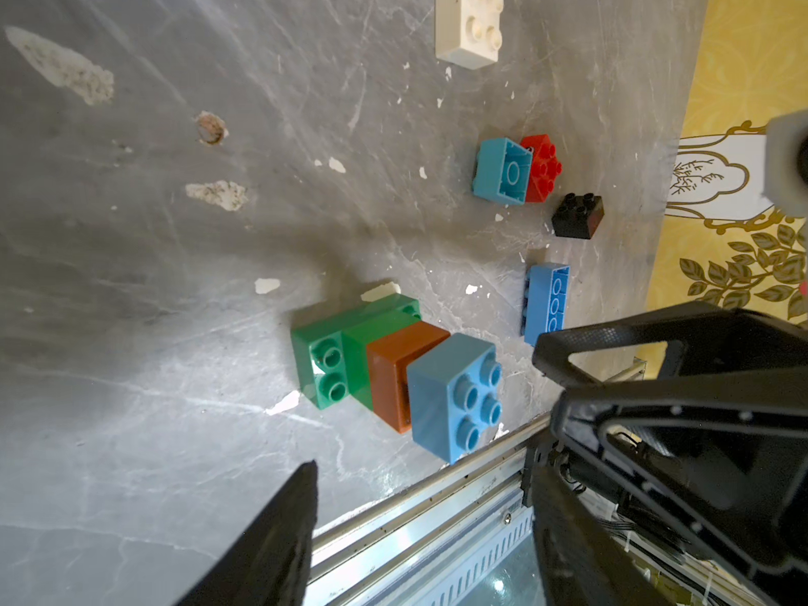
- Swiping the green square brick at (316, 340) toward the gripper: right or left, from the camera's view?
(1) right (2) left
- (1) right
- To bring the green square brick at (316, 340) within the gripper's grasp, should the gripper travel toward the camera image's right side?
(1) no (2) yes
- (1) no
